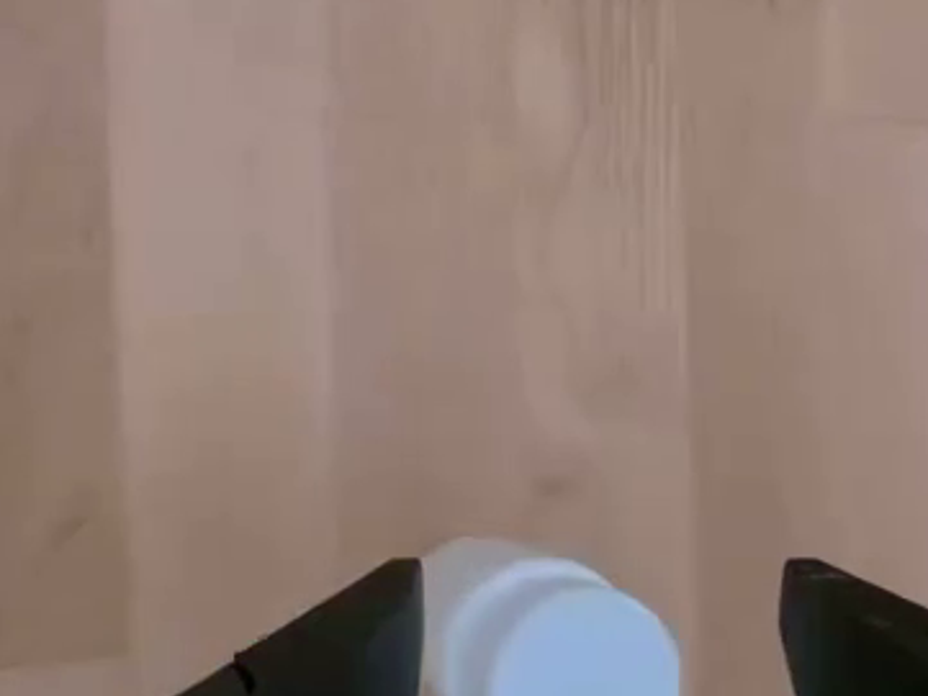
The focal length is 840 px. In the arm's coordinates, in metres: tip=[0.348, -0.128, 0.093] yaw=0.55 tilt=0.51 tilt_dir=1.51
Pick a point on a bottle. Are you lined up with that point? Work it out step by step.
Bottle: pixel (551, 661)
Where the gripper would land: (514, 567)
Offset right in the image ≈ 0.003 m
Offset up in the image ≈ -0.015 m
Image right, in the arm's axes = (cos(yaw), sin(yaw)) = (cos(0.55), sin(0.55)) = (0.853, 0.523)
Image up, in the arm's axes = (-sin(yaw), cos(yaw)) = (-0.523, 0.853)
Move = offset right × image right + offset up × image up = 0.003 × (0.853, 0.523) + (-0.015) × (-0.523, 0.853) = (0.010, -0.011) m
New position = tip + move = (0.348, -0.128) + (0.010, -0.011) = (0.358, -0.139) m
Distance to move = √(0.010² + (-0.011)²) = 0.015 m
Lined up (within 0.02 m)? 0.015 < 0.02, so yes
